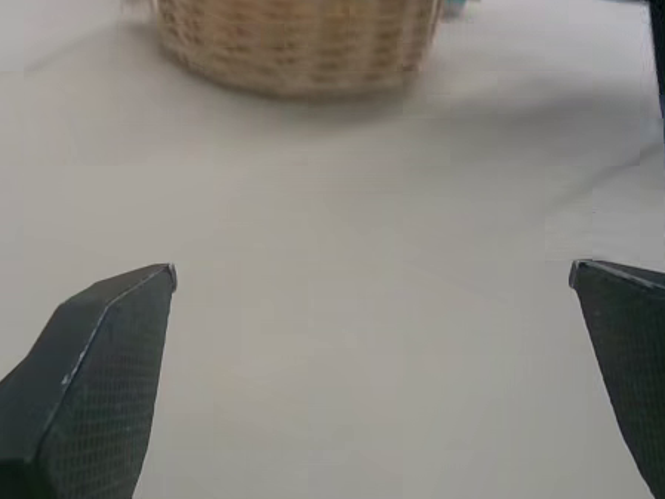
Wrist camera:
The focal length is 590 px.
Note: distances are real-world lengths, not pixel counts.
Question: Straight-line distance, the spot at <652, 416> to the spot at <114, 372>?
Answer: 7.1 centimeters.

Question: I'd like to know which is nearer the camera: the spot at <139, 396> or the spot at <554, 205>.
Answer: The spot at <139, 396>.

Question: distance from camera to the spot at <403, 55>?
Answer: 36.5 centimeters.

